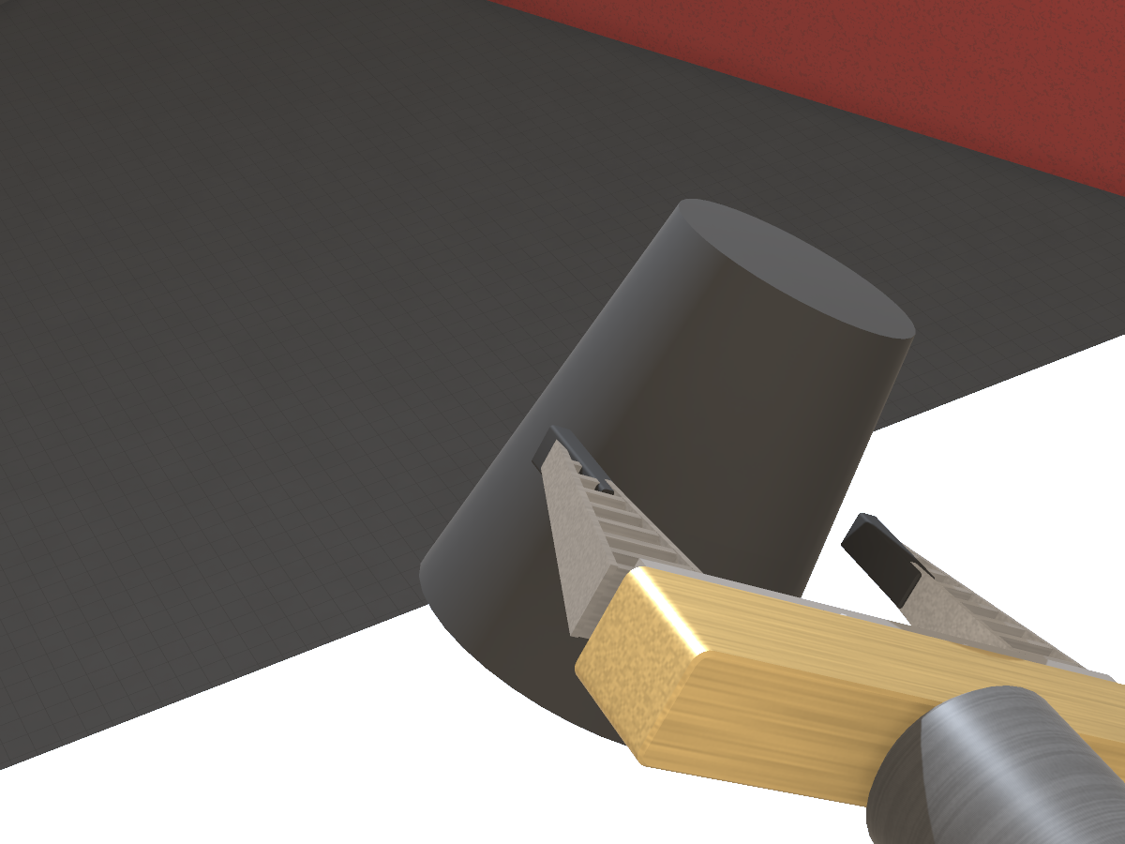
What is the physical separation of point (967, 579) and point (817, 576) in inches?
2.29

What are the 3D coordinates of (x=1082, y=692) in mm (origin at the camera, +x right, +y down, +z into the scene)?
(106, 55, 483)

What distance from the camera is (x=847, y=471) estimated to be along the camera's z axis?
0.516m

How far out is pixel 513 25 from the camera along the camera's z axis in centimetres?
312.2

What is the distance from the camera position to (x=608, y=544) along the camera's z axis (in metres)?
0.449

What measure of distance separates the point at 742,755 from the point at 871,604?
1.646ft

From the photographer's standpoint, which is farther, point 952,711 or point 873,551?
point 873,551

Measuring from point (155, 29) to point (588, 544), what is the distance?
2.846m

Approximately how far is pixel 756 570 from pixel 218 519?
1860mm

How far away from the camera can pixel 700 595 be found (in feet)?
1.400

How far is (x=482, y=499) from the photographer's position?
52.9 centimetres

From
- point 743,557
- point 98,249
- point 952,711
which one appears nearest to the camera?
point 952,711

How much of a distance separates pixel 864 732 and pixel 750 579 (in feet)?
0.268

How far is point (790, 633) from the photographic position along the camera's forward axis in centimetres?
43.2

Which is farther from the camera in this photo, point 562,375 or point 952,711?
point 562,375

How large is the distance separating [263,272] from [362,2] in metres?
0.662

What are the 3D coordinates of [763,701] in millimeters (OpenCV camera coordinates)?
(35, 49, 417)

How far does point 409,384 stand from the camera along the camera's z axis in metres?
2.488

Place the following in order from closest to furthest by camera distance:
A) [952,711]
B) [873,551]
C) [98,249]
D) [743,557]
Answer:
[952,711] < [743,557] < [873,551] < [98,249]

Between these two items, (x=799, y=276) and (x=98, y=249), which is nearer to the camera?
(x=799, y=276)

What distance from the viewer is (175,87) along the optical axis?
304.9cm

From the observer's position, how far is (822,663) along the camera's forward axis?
426mm

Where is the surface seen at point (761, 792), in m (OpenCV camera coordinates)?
(0.071, 0.131, 0.840)
